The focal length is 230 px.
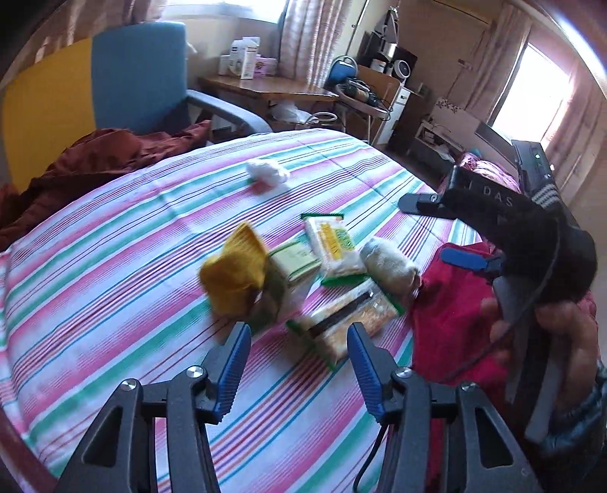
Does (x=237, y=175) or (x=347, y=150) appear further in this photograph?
(x=347, y=150)

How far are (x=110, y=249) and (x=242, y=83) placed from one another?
3.146ft

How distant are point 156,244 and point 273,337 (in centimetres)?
17.2

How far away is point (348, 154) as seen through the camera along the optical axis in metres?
0.505

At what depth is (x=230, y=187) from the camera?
0.326 metres

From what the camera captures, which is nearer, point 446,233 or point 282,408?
point 282,408

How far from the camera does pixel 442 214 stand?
14.3cm

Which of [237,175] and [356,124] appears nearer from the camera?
[237,175]

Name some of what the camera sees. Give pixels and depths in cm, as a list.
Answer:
- snack packets [334,247]: 26.8 cm

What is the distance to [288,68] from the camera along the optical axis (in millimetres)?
1034

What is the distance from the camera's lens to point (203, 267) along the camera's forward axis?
18.2 centimetres

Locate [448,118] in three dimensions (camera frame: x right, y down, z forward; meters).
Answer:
(1.633, -1.586, 1.762)

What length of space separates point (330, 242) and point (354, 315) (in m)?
0.096

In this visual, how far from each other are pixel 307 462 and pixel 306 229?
25.8cm

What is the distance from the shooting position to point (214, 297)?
0.188 metres

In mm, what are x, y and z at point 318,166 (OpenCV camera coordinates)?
(41, -193, 427)

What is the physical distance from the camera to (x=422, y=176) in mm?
1915

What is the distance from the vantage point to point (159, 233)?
0.247m
